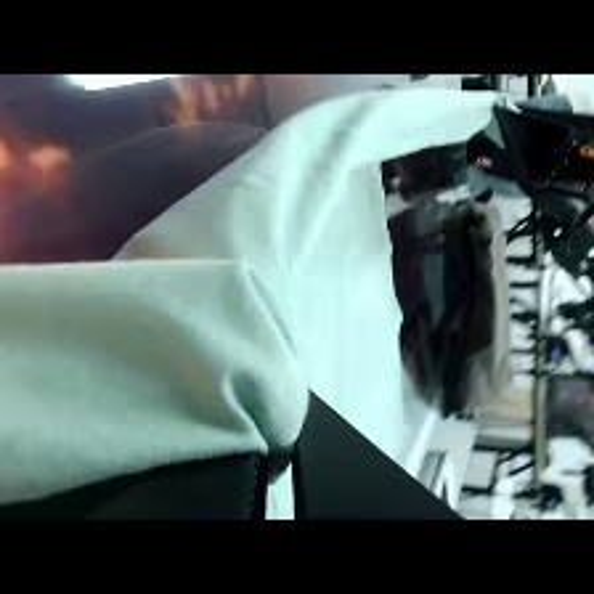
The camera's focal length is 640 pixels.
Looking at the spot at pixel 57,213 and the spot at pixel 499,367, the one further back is the spot at pixel 499,367.
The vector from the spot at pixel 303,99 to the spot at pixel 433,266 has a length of 43.2 cm.
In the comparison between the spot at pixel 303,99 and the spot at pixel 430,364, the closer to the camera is the spot at pixel 303,99.
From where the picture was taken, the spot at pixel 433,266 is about 85.2 cm away.
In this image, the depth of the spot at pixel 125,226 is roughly 30.3 cm.
